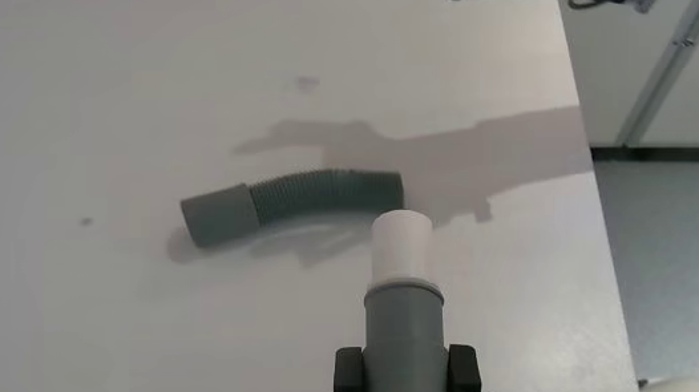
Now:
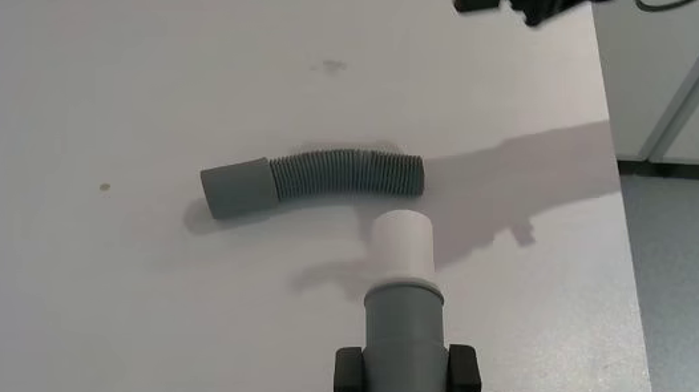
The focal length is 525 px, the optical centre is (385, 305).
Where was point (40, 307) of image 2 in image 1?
[28, 350]
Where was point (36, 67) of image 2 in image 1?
[6, 102]
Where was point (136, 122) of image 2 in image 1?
[111, 153]
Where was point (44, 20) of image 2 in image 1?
[11, 53]
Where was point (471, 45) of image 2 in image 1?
[442, 53]
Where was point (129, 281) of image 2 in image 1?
[116, 316]
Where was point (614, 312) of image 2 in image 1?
[598, 315]
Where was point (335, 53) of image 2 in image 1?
[307, 69]
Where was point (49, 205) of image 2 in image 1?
[30, 244]
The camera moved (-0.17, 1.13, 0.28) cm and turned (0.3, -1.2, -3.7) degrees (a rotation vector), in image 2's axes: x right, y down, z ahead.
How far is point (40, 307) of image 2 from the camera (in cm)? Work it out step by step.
Same point in image 1: (28, 350)
Lens distortion: small
Without the rotation = (28, 350) rotated by (-0.3, 1.2, 3.7) degrees = (42, 330)
Disparity in y = 330 - 307 = 23 px
Pixels from centre = 330 - 305 = 25 px
Depth = (focal length * move down - pixels from centre * move ahead) / disparity = (525 * 1.13 - 25 * 0.28) / 23 = (593.25 - 7) / 23 = 586.25 / 23 = 25.5 cm
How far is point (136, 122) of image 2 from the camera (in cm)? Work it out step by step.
Same point in image 1: (111, 153)
Lens distortion: small
Without the rotation = (111, 153) rotated by (-0.3, 1.2, 3.7) degrees = (135, 141)
Disparity in y = 141 - 122 = 19 px
Pixels from centre = 141 - 305 = -164 px
Depth = (focal length * move down - pixels from centre * move ahead) / disparity = (525 * 1.13 - (-164) * 0.28) / 19 = (593.25 - (-45.92)) / 19 = 639.17 / 19 = 33.6 cm
